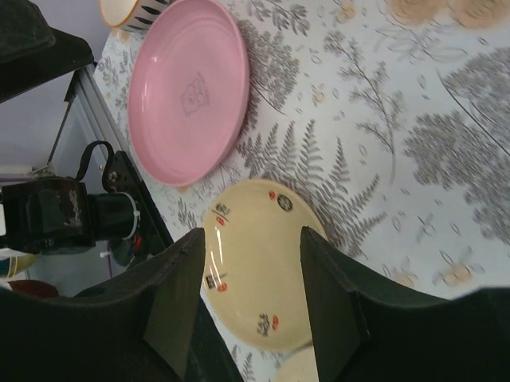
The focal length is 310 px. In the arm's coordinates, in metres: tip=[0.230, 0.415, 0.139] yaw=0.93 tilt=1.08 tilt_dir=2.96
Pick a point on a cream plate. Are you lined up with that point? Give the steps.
Cream plate: pixel (300, 369)
Where the gripper would land if it went straight down: (352, 223)
Gap right in the image ~ -0.045 m
Gap up in the image ~ -0.124 m
Image right, in the arm's axes = (cos(yaw), sin(yaw)) = (cos(0.93), sin(0.93)) = (0.598, 0.802)
Image up, in the arm's axes = (-sin(yaw), cos(yaw)) = (-0.802, 0.598)
Move = gap right * image right + gap up * image up = -0.045 * (0.598, 0.802) + (-0.124) * (-0.802, 0.598) = (0.073, -0.110) m
New position = tip + move = (0.230, 0.415) + (0.073, -0.110) = (0.303, 0.305) m
Length of the move = sqrt(0.073**2 + (-0.110)**2) = 0.132 m
Lined up (within 0.02 m)? 0.132 >= 0.02, so no
